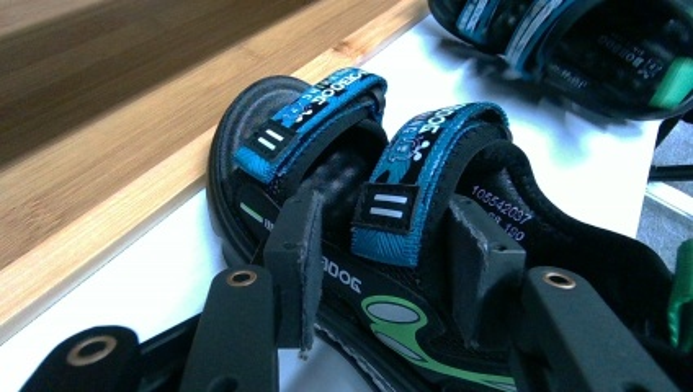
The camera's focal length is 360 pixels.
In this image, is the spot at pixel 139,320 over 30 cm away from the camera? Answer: No.
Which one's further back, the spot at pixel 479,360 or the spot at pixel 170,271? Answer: The spot at pixel 170,271.
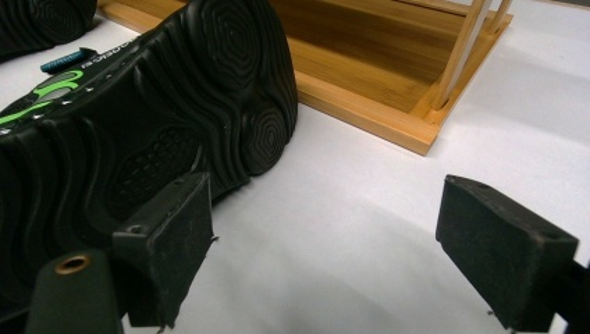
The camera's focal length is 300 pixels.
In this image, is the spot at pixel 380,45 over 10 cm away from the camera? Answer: Yes.
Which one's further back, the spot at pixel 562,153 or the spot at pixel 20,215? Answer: The spot at pixel 562,153.
